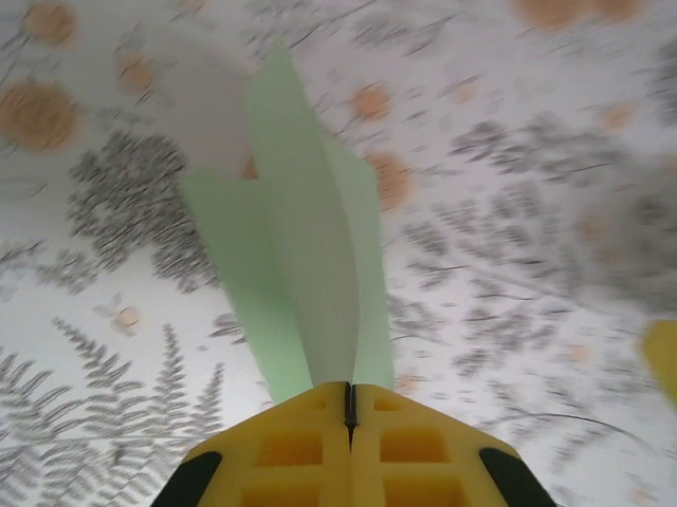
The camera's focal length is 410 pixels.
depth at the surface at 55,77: 16.9 cm
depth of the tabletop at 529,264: 21.3 cm
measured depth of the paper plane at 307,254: 19.0 cm
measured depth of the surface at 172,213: 17.8 cm
